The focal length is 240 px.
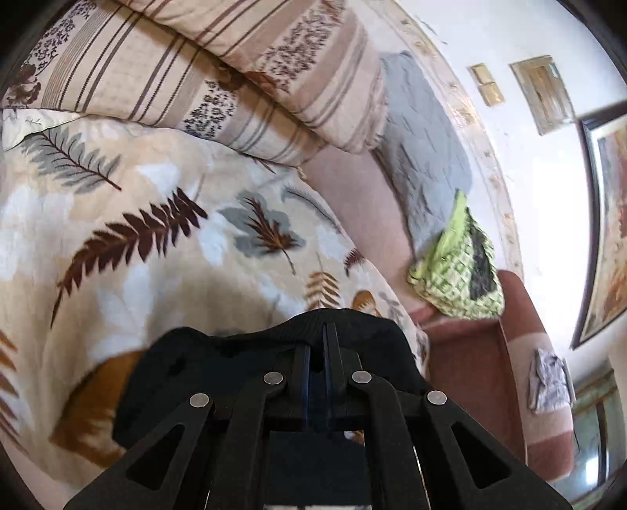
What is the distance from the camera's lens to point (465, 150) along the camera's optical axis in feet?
2.35

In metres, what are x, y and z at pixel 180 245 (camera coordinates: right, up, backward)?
(-0.147, 0.025, -0.237)

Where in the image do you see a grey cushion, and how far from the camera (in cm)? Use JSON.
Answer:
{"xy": [423, 157], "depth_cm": 59.0}

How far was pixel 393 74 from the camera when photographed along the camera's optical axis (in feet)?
1.73

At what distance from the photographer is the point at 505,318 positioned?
0.75m

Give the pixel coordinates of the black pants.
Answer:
(220,377)

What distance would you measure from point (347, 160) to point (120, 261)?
0.60m

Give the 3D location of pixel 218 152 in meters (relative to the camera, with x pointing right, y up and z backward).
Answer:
(-0.138, 0.167, -0.301)

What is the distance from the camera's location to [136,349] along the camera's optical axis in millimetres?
160

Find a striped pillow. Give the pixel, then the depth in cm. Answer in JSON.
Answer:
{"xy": [220, 75], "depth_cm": 22.9}

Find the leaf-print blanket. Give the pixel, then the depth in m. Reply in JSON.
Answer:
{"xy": [165, 251], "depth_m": 0.214}

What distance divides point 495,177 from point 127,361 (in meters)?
1.16

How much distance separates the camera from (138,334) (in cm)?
16.6

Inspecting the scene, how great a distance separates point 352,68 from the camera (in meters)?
0.31

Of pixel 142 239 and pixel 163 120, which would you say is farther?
pixel 163 120

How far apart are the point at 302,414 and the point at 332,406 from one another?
10 mm

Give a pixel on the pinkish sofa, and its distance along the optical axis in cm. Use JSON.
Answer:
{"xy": [365, 196], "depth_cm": 65.9}

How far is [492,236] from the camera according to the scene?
0.87 metres

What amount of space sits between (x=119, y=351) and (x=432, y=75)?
3.484 ft

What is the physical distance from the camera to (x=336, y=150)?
606mm

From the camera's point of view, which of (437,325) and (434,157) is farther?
(437,325)

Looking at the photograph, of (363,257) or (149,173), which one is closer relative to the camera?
(149,173)

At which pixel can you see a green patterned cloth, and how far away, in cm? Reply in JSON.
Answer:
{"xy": [455, 275], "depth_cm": 66.6}
